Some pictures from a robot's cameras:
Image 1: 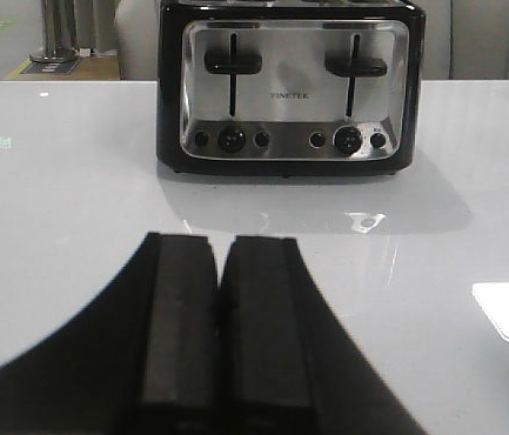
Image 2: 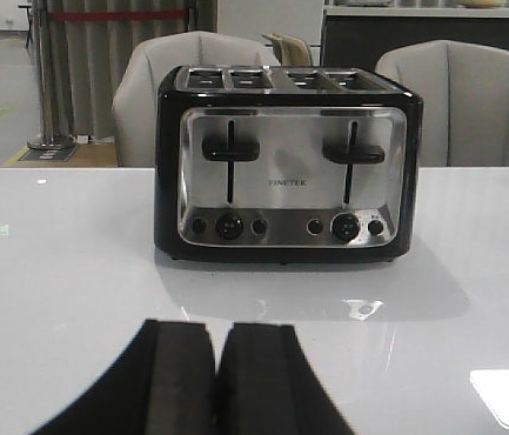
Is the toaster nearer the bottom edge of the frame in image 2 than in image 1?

Yes

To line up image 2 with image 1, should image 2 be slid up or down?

Up

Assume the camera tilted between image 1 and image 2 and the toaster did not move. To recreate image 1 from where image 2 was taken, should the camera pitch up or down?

Down

